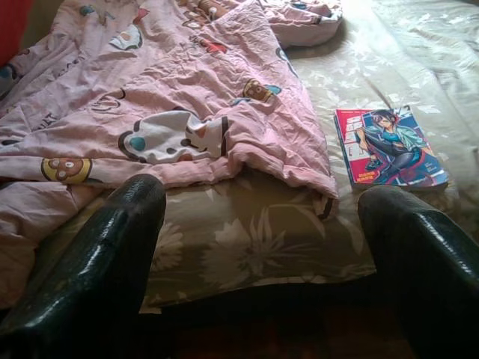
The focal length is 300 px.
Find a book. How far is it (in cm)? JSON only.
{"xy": [386, 149], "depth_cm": 52.0}
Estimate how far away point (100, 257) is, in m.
0.059
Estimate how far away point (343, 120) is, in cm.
58.0
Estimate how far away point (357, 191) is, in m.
0.474
